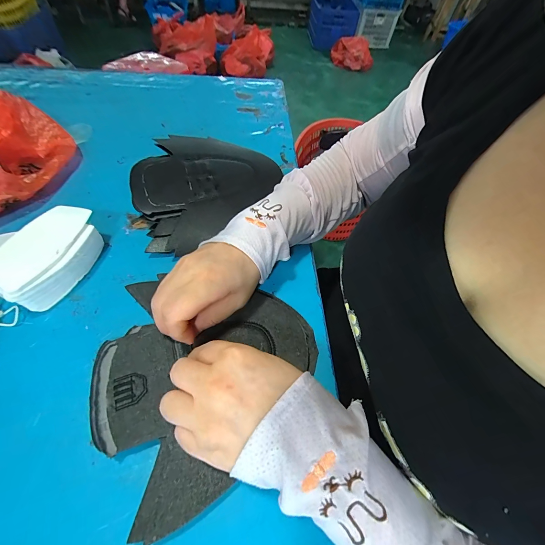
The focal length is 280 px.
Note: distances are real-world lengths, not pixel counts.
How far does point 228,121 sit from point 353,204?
31.2cm

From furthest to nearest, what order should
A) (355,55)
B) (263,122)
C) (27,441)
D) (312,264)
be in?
(355,55) → (263,122) → (312,264) → (27,441)

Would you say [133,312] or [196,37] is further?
[196,37]

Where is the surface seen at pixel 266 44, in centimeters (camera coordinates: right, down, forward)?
(-4.9, -174.4, 211.4)

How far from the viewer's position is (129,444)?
0.214m

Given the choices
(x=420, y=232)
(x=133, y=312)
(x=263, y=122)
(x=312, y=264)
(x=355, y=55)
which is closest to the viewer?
(x=420, y=232)

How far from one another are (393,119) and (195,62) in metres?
2.296

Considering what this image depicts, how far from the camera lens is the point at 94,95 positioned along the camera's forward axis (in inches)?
21.11

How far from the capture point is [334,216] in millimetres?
332

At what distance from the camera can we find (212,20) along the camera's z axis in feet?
6.502

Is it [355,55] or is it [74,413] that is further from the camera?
[355,55]

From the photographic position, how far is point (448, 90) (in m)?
0.201

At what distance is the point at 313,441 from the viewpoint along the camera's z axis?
0.524 feet

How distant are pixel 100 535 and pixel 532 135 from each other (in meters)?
0.368

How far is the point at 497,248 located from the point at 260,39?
2589 millimetres

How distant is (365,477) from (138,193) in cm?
34.7

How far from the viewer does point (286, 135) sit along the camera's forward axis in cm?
48.5

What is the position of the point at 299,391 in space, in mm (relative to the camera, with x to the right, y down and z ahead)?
(17, 75, 175)

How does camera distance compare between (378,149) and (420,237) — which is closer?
(420,237)

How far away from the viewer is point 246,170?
0.376 metres

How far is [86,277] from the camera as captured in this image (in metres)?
0.305

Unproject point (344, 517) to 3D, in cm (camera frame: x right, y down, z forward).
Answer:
(3.8, 13.0, 14.6)
